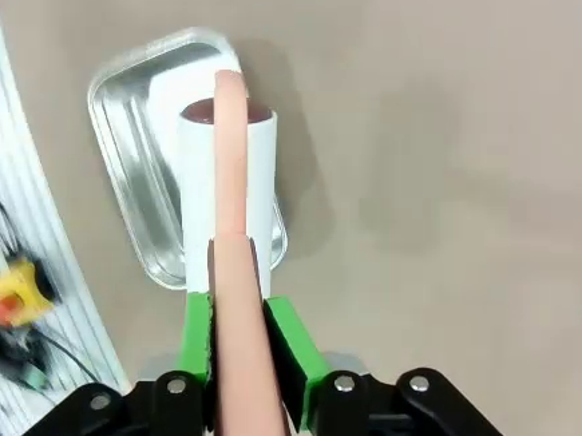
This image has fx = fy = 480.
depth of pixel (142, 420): 9.9 centimeters
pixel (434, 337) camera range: 41.6 centimeters
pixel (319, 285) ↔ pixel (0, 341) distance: 60.7 centimeters
